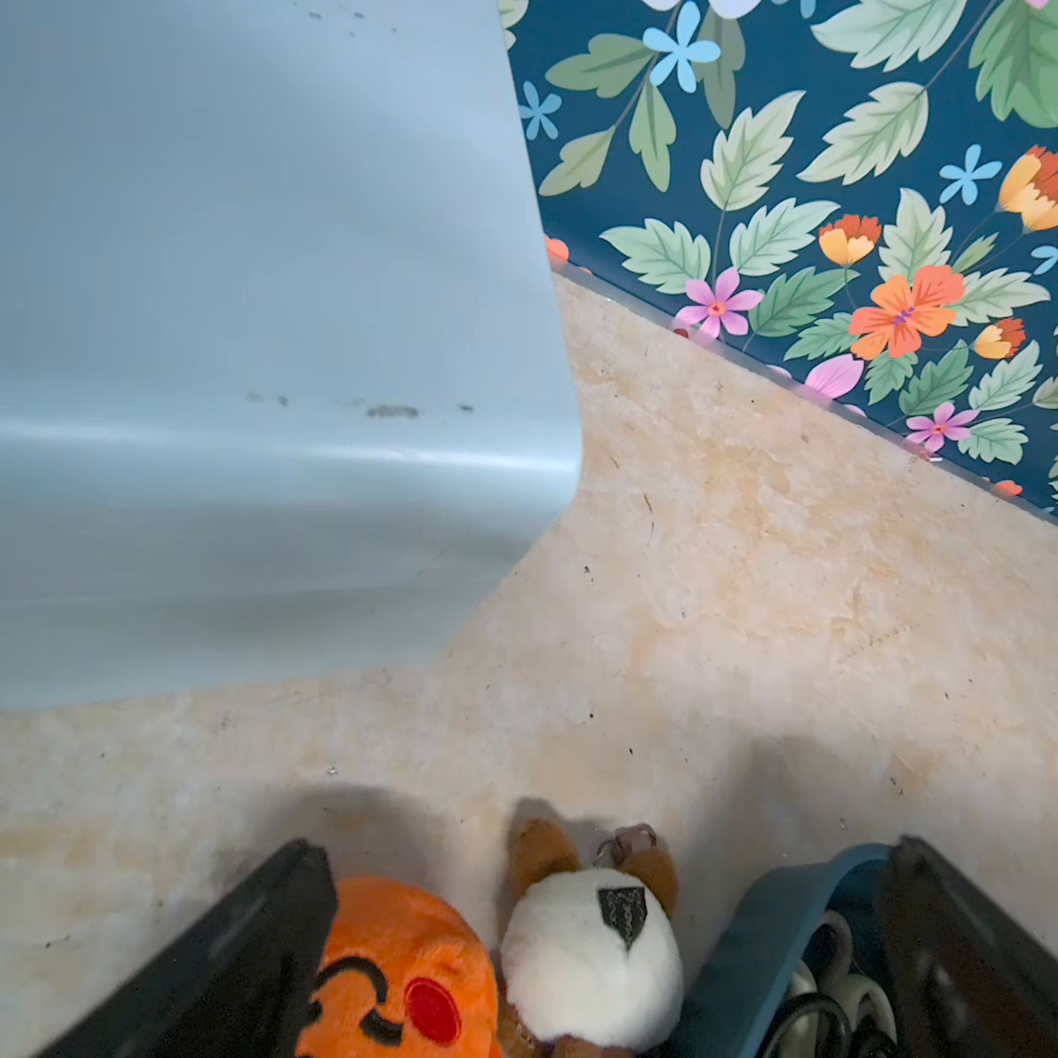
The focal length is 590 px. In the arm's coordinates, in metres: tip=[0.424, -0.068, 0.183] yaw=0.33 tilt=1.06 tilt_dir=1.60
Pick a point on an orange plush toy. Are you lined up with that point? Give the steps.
Orange plush toy: pixel (403, 980)
Going straight down, the gripper lands at: (409, 881)
Gap right in the picture ≈ -0.008 m
Gap up in the picture ≈ -0.024 m
Picture right, in the arm's axes = (cos(yaw), sin(yaw)) = (cos(0.33), sin(0.33)) = (0.946, 0.324)
Picture up, in the arm's axes = (-sin(yaw), cos(yaw)) = (-0.324, 0.946)
Move = gap right · picture right + gap up · picture up = -0.008 · (0.946, 0.324) + (-0.024) · (-0.324, 0.946) = (0.000, -0.025) m
New position = tip + move = (0.424, -0.068) + (0.000, -0.025) = (0.424, -0.093) m
Length of the move = √(0.000² + (-0.025)²) = 0.025 m
Lined up (within 0.02 m)? 0.025 ≥ 0.02, so no
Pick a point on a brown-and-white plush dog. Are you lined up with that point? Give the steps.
Brown-and-white plush dog: pixel (588, 954)
Going straight down, the gripper lands at: (409, 881)
Gap right in the picture ≈ 0.058 m
Gap up in the picture ≈ -0.021 m
Picture right, in the arm's axes = (cos(yaw), sin(yaw)) = (cos(0.33), sin(0.33)) = (0.946, 0.324)
Picture up, in the arm's axes = (-sin(yaw), cos(yaw)) = (-0.324, 0.946)
Move = gap right · picture right + gap up · picture up = 0.058 · (0.946, 0.324) + (-0.021) · (-0.324, 0.946) = (0.062, -0.001) m
New position = tip + move = (0.424, -0.068) + (0.062, -0.001) = (0.486, -0.069) m
Length of the move = √(0.062² + (-0.001)²) = 0.062 m
Lined up (within 0.02 m)? 0.062 ≥ 0.02, so no
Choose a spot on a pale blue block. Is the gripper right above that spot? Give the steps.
Pale blue block: pixel (165, 319)
Going straight down, the gripper lands at: (409, 881)
Gap right in the picture ≈ -0.084 m
Gap up in the picture ≈ 0.072 m
Picture right, in the arm's axes = (cos(yaw), sin(yaw)) = (cos(0.33), sin(0.33)) = (0.946, 0.324)
Picture up, in the arm's axes = (-sin(yaw), cos(yaw)) = (-0.324, 0.946)
Move = gap right · picture right + gap up · picture up = -0.084 · (0.946, 0.324) + 0.072 · (-0.324, 0.946) = (-0.103, 0.041) m
New position = tip + move = (0.424, -0.068) + (-0.103, 0.041) = (0.321, -0.027) m
Length of the move = √((-0.103)² + 0.041²) = 0.111 m
Lined up (within 0.02 m)? 0.111 ≥ 0.02, so no
